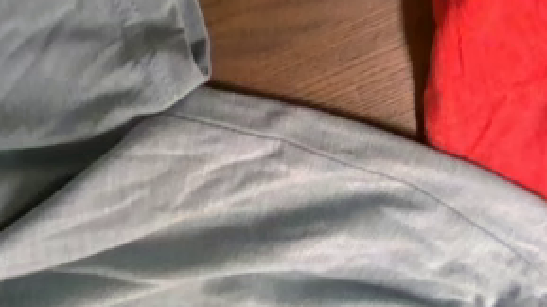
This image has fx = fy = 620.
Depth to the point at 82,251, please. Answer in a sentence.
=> I'd say 9.8 in.
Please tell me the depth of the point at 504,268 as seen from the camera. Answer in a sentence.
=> Its depth is about 11.1 in.
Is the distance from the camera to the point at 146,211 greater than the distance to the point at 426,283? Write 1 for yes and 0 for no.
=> 0
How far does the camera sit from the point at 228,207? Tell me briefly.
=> 9.9 in, roughly.
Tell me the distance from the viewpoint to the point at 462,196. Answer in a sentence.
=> It's roughly 10.2 in from the lens.
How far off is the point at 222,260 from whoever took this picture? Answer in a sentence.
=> Its depth is about 10.3 in.
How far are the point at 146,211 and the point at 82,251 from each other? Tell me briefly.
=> About 1.2 in apart.
